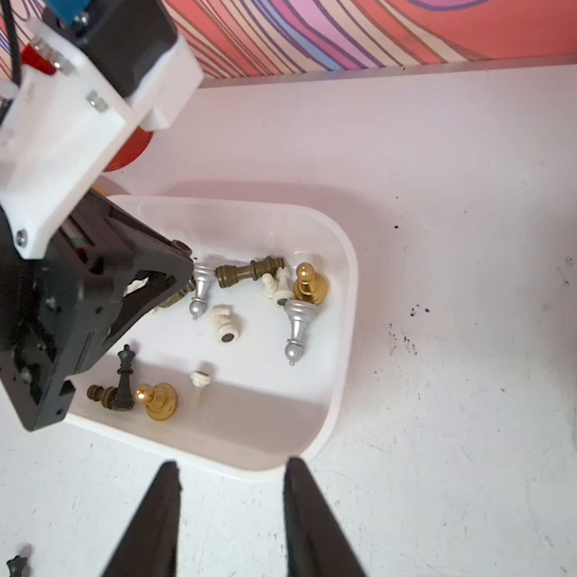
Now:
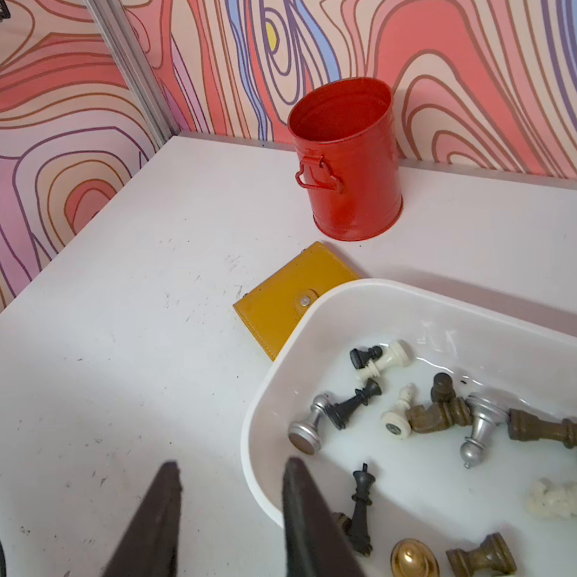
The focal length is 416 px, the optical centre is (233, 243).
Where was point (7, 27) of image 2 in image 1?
out of view
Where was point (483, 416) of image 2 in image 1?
[202, 279]
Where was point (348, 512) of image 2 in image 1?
[115, 384]
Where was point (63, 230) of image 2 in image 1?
out of view
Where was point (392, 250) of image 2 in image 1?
[147, 168]
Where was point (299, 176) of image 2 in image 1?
hidden
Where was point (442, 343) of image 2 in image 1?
[173, 234]
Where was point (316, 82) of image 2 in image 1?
hidden
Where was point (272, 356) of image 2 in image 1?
hidden
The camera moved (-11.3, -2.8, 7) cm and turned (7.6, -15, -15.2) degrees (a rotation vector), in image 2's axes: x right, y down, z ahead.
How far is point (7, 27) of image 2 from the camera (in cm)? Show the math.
In image 1: out of view, so can't triangulate
Estimated depth ≈ 55.6 cm
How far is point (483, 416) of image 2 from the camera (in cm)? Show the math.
In image 1: (202, 279)
Lens distortion: small, but non-square pixels can throw off triangulation
Estimated depth ≈ 26.9 cm
